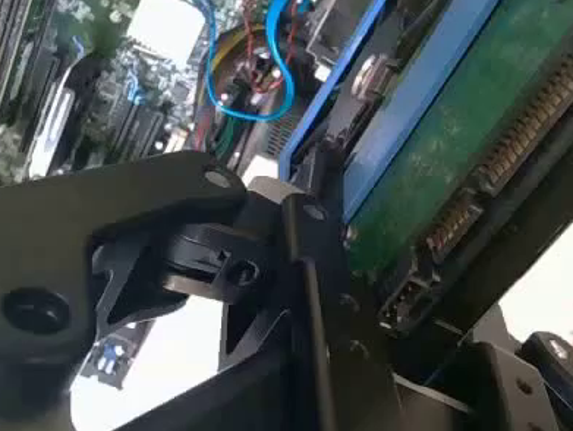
Prompt: How far would I have to move to get from the green circuit board at x=462, y=164 to pixel x=208, y=424 in a straight line?
Response: Approximately 2.5 inches.

Prompt: Pixel x=459, y=260 is how far from pixel x=71, y=103?
Response: Approximately 13.6 inches.

Prompt: What's the range from the camera to pixel x=71, y=103?
Response: Approximately 15.5 inches.

Prompt: Can you see whether pixel x=484, y=166 or pixel x=13, y=110 is farther from the camera?
Response: Pixel x=13, y=110.

